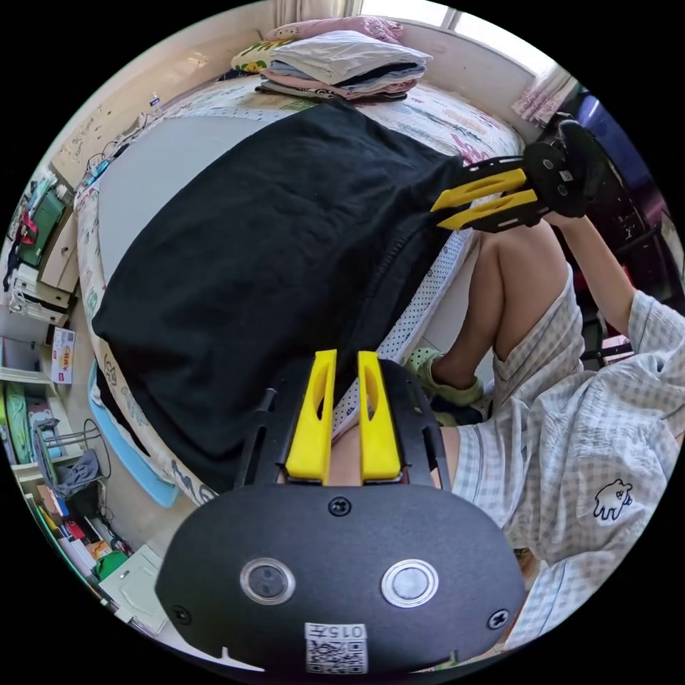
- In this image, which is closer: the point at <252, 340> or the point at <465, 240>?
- the point at <252, 340>
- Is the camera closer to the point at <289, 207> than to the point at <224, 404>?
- no
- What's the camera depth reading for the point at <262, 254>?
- 0.17 m
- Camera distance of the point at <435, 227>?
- 0.19 m
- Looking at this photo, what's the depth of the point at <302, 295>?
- 0.17 m
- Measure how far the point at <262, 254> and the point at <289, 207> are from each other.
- 0.06 m
